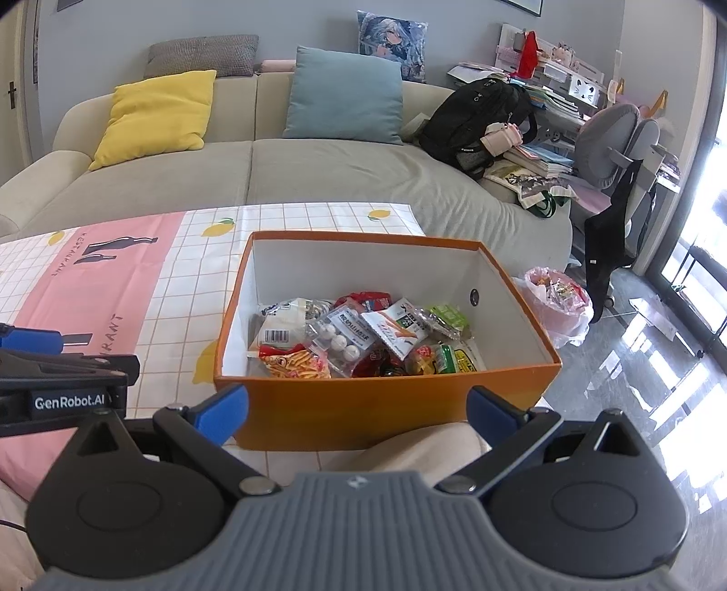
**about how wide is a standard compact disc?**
a standard compact disc is about 12 cm across.

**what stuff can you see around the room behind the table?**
there's a beige sofa with several pillows, a black backpack, a stack of books, a cluttered desk, a grey chair and a plastic trash bag.

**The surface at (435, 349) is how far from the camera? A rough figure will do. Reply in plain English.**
The surface at (435, 349) sits 37 centimetres from the camera.

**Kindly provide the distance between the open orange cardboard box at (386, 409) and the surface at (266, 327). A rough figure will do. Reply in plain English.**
Measured point to point, the open orange cardboard box at (386, 409) and the surface at (266, 327) are 16 centimetres apart.

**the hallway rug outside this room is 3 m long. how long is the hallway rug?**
the hallway rug is 3 m long.

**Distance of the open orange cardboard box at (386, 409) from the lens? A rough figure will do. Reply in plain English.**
From the lens, the open orange cardboard box at (386, 409) is about 26 centimetres away.

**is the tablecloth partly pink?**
yes, it has a pink section next to a white grid pattern.

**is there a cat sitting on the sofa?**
no, there's no cat on the sofa.

